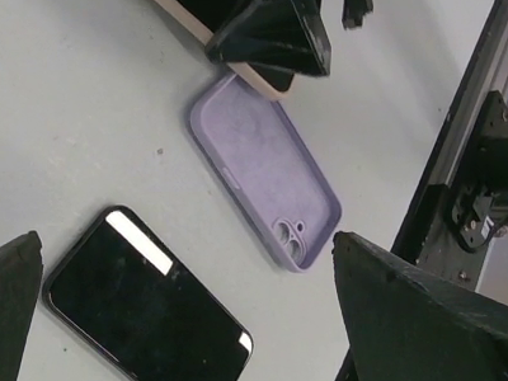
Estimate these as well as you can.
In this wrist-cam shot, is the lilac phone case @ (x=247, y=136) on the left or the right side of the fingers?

right

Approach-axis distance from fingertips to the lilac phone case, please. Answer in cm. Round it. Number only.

17

